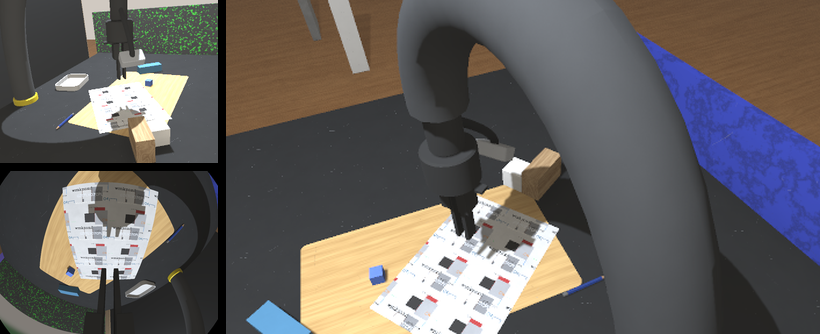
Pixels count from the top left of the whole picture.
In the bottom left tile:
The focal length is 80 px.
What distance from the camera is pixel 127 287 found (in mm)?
336

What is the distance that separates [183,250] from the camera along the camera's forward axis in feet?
0.708

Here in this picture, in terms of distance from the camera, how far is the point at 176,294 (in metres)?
0.323

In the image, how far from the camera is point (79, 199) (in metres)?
0.131

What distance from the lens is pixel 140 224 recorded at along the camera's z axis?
16.7 cm

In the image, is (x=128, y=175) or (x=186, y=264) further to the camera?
(x=186, y=264)

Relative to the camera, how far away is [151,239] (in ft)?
0.627

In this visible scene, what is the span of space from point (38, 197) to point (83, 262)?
0.763ft

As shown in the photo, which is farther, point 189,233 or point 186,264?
point 186,264

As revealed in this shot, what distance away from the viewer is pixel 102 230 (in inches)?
6.91

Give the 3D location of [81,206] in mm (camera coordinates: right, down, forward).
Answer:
(-59, -96, 141)

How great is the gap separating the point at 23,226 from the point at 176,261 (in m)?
0.589

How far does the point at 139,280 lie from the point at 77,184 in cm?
37.3

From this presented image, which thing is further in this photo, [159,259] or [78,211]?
[159,259]

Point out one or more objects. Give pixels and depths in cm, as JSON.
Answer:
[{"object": "cube", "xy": [70, 272], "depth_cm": 23.4}, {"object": "tray", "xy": [140, 289], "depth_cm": 35.5}, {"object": "block", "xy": [69, 290], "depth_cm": 30.7}, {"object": "pencil", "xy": [175, 234], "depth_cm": 17.2}]

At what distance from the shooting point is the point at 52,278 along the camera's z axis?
0.982ft

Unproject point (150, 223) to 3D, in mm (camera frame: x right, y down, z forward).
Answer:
(98, -69, 165)

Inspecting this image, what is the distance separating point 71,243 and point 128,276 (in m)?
0.223
